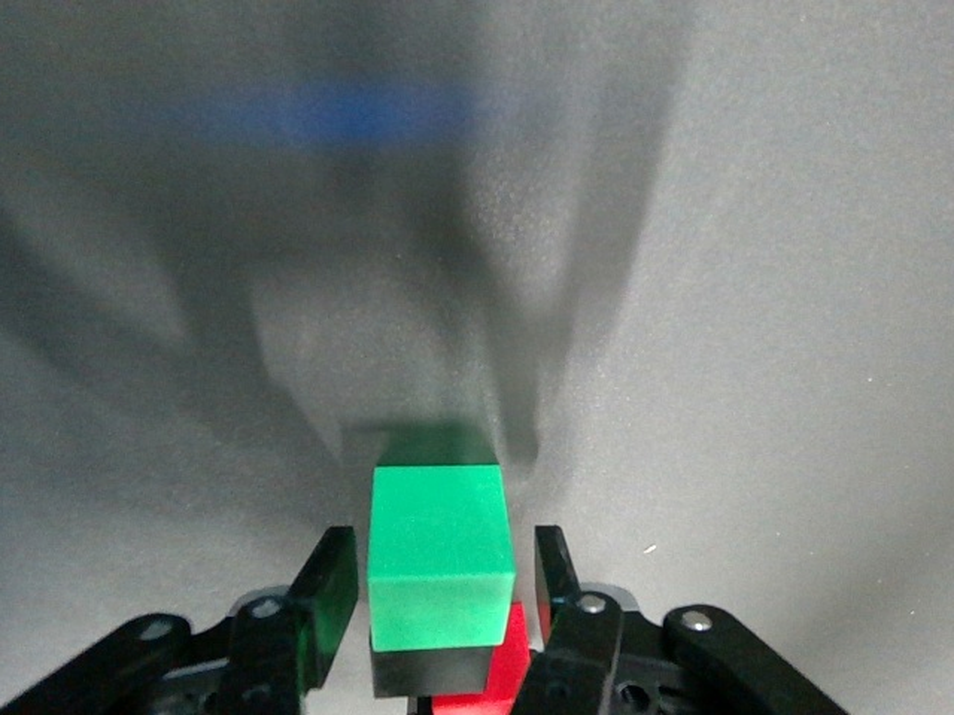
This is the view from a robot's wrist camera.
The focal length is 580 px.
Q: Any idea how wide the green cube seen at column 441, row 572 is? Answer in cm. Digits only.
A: 3.3
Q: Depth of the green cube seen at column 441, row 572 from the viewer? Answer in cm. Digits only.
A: 12.6
